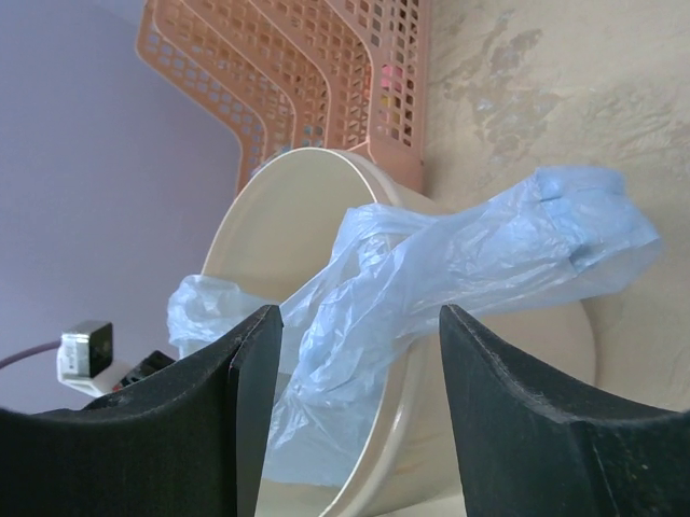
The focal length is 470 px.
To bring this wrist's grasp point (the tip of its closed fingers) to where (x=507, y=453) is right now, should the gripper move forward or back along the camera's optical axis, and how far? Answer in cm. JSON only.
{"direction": "back", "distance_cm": 7.1}

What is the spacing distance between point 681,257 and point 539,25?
28.3cm

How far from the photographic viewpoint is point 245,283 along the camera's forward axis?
0.38m

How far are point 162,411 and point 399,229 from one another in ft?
0.51

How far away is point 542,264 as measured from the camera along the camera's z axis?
0.16 m

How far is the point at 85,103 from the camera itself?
786 mm

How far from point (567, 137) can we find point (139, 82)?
0.74 meters

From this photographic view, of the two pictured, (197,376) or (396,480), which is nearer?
(197,376)

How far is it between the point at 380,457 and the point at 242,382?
12.8 centimetres

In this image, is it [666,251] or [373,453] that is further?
[666,251]

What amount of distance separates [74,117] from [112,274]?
25.9 centimetres

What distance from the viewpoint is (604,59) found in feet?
1.34

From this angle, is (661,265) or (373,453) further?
(661,265)

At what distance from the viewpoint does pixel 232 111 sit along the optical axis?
2.516 feet

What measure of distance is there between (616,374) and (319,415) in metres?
0.25

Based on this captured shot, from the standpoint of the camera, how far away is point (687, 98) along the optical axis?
349mm

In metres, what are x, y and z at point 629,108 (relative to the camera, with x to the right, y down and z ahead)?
(0.239, -0.127, 0.383)

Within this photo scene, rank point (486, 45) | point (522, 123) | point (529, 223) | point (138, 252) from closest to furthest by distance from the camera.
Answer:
1. point (529, 223)
2. point (522, 123)
3. point (486, 45)
4. point (138, 252)

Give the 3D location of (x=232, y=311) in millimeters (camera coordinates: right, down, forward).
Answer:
(-85, 40, 357)

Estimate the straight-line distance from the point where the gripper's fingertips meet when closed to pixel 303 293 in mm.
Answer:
105

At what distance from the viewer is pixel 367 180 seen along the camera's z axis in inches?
9.33

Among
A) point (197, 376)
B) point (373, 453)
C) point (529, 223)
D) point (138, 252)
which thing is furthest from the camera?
point (138, 252)

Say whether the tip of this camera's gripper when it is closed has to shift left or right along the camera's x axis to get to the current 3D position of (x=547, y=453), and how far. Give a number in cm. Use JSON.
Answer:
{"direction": "right", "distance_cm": 2.2}

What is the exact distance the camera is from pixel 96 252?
2.521ft

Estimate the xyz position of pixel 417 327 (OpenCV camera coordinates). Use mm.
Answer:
(29, 28, 186)

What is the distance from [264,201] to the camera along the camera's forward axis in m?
0.36

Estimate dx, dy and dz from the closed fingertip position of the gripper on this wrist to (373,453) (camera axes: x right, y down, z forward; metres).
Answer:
(0.008, 0.068, 0.054)
